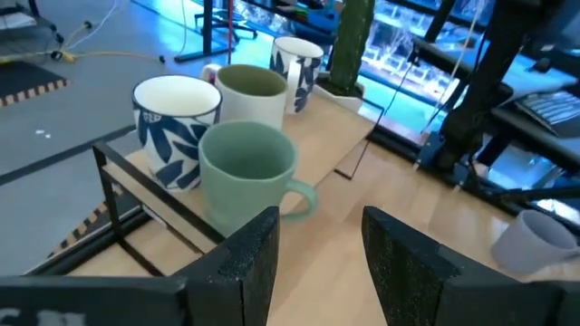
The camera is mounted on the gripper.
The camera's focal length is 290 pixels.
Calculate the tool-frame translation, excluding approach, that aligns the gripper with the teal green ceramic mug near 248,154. To line the gripper up with the teal green ceramic mug near 248,154 in its own frame, it should move 0.056 m to the left and 0.036 m down.
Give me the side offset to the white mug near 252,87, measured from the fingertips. Taken left-right from the claw, the white mug near 252,87 is located 0.068 m to the left.
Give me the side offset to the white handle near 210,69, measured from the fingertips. Taken left-right from the claw, the white handle near 210,69 is located 0.123 m to the left.
